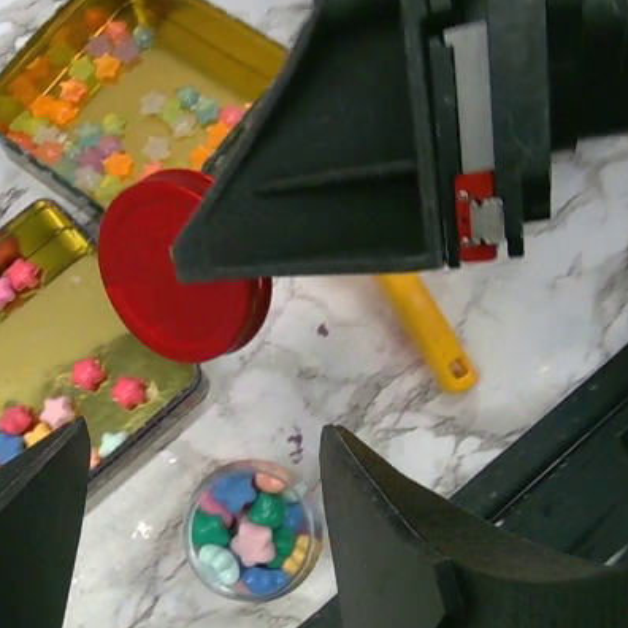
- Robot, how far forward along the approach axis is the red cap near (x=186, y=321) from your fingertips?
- 2.3 inches
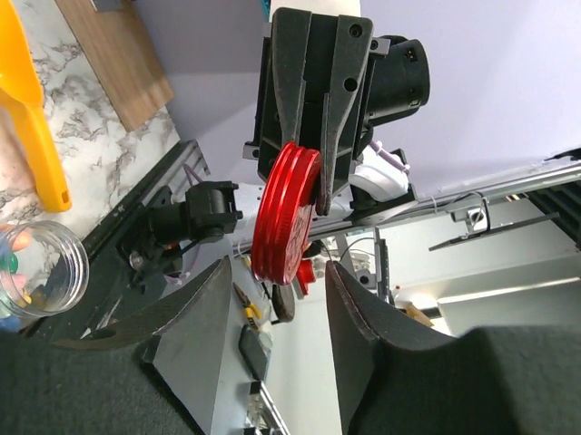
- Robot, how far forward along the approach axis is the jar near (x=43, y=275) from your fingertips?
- 1.8 inches
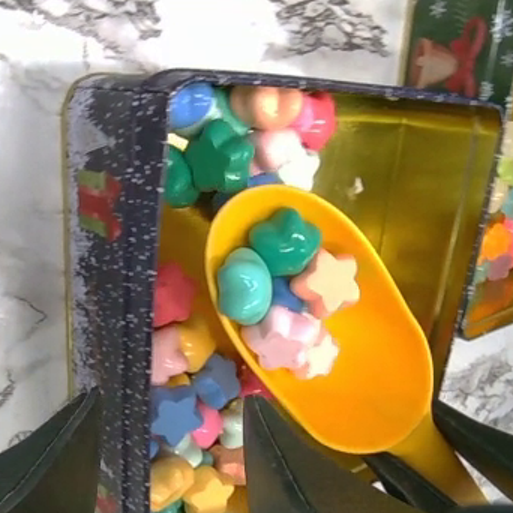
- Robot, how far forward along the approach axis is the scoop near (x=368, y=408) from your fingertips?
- 1.8 inches
